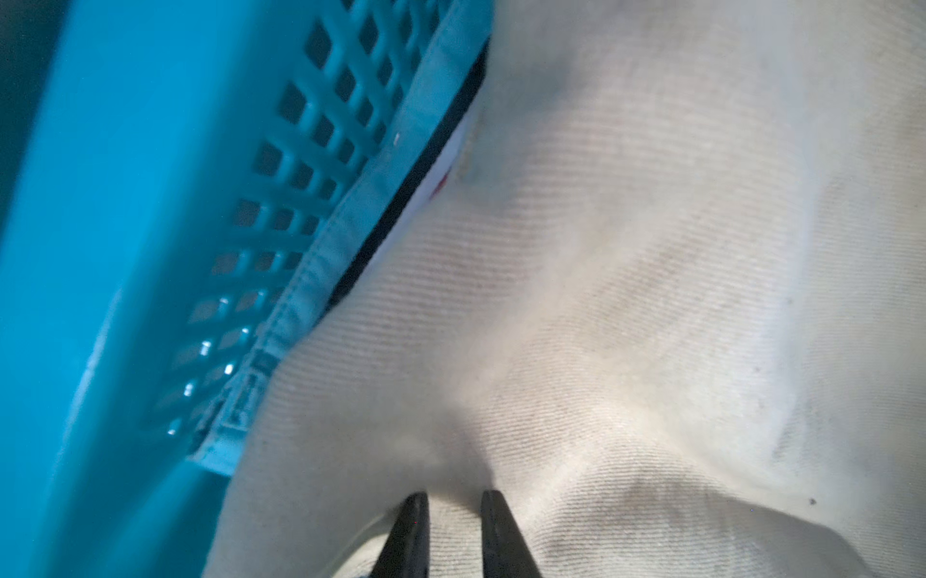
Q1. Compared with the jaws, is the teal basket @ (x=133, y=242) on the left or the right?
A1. Left.

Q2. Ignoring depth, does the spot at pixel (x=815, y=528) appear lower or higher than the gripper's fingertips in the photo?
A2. Lower.

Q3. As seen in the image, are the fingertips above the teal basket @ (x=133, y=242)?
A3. No.

